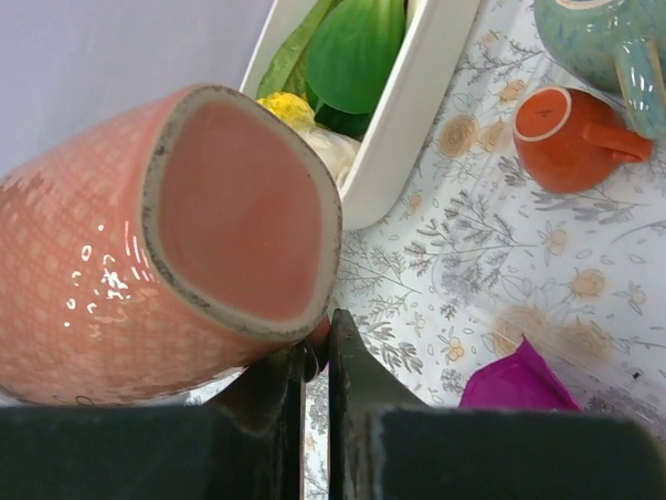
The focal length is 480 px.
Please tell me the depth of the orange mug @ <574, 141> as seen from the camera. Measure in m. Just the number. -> 0.291
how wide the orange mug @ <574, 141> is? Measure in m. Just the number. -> 0.072
